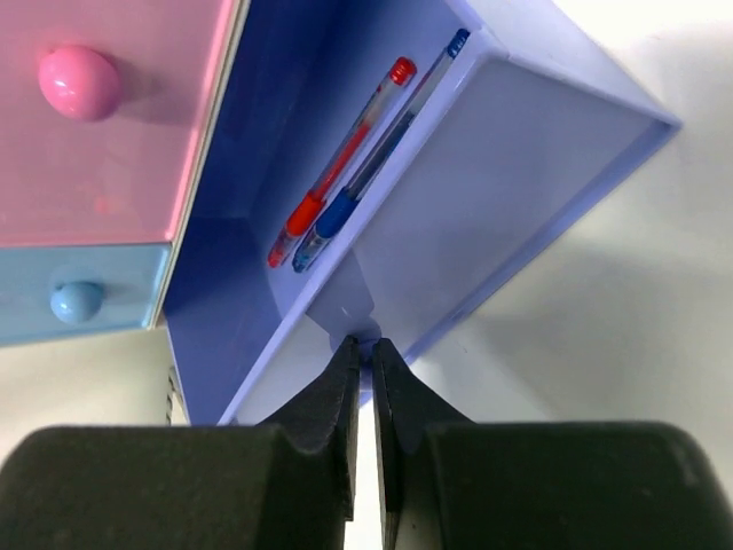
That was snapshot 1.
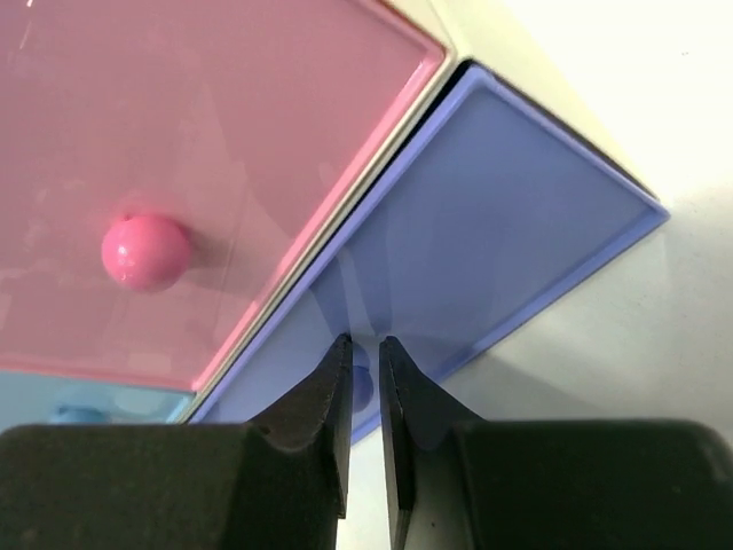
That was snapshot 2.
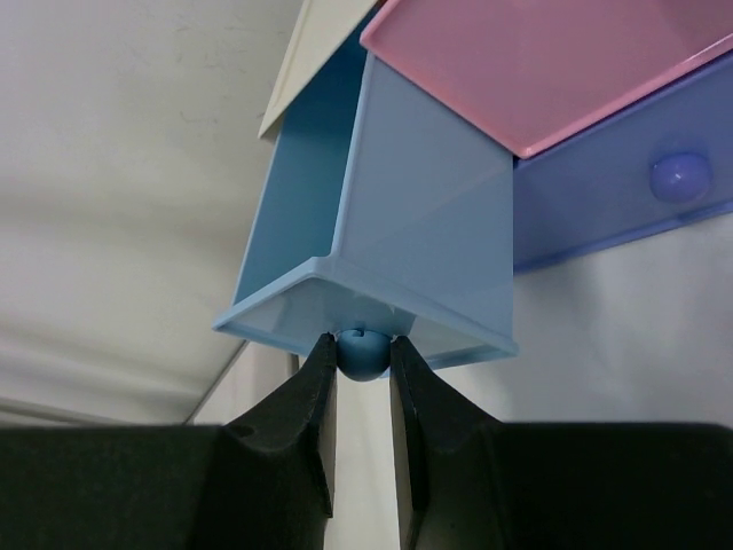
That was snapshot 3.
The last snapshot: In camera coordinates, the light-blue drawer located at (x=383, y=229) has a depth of 0.12 meters.
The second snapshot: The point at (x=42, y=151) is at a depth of 0.09 meters.
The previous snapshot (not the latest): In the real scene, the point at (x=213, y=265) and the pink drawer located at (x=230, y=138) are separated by 0.04 meters, point to point.
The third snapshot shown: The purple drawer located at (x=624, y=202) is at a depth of 0.19 meters.
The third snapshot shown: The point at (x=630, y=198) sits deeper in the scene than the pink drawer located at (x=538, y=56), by 0.06 meters.
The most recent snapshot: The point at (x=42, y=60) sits 0.40 meters from the camera.
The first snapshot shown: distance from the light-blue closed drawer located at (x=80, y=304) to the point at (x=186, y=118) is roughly 0.10 meters
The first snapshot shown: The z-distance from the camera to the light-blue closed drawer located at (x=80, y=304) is 0.19 meters.
